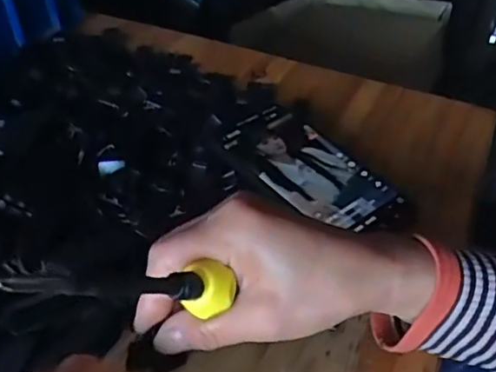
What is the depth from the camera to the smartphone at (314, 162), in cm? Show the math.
Opposite edges: (247, 119), (391, 228)
Physical span across the view ≈ 13.8 cm
Span in the image = √((391 − 247)² + (228 − 119)²) = 181 px
Focal length ≈ 570 px
Depth = focal length × physical span ÷ span in the image = 570 × 13.8 ÷ 181 = 43.5 cm
